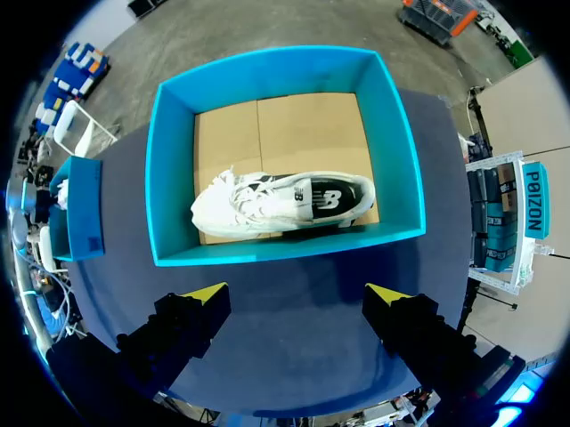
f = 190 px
How big is the depth gap between the surface at (272,314) and the white sneaker seen at (285,204)?

Roughly 0.110 m

Where along the depth axis is the surface at (334,334), counting from the camera?

Roughly 0.350 m

Compute the depth of the surface at (315,166) in camera coordinates.

Roughly 0.337 m

Tell me how far into the scene the surface at (280,322) sits, measured from the camera.

Roughly 0.348 m

The surface at (272,314) and the white sneaker seen at (285,204): distance?

Roughly 0.244 m

